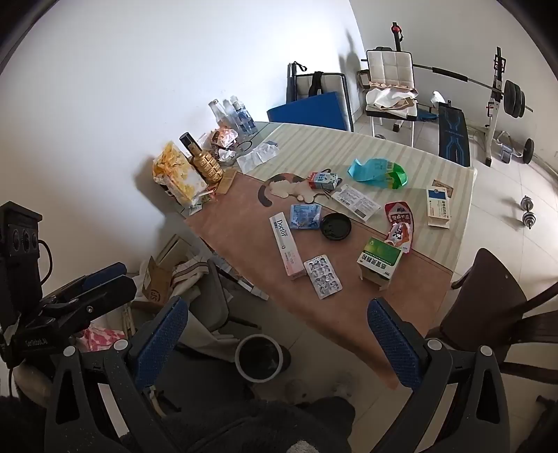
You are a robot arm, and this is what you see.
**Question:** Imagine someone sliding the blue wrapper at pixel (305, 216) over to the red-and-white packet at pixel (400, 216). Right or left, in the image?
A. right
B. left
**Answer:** A

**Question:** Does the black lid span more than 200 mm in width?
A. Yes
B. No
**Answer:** B

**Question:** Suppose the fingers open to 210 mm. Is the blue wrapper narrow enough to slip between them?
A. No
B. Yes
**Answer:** B

